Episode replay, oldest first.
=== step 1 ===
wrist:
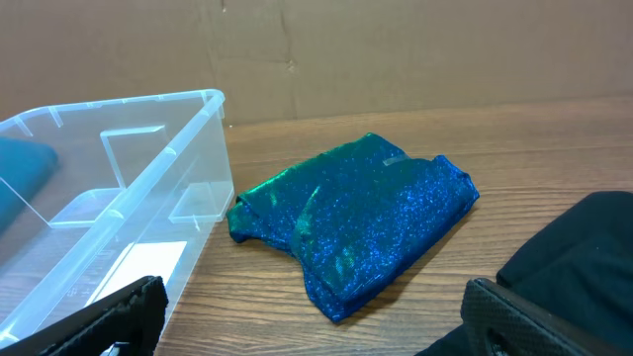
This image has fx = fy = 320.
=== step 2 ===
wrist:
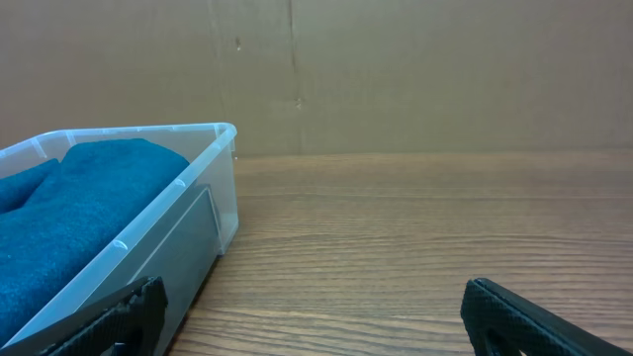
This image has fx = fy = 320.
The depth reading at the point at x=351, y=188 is 20.0 inches.
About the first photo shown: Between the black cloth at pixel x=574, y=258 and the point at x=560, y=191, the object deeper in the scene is the point at x=560, y=191.
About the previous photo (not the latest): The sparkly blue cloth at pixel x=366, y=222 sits 11.8 inches from the camera.
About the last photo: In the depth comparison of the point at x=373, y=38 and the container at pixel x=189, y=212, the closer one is the container at pixel x=189, y=212.
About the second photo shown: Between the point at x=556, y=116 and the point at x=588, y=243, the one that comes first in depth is the point at x=588, y=243.
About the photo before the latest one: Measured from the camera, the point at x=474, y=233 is 12.9 inches away.
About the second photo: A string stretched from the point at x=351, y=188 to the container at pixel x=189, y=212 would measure 10.8 inches.
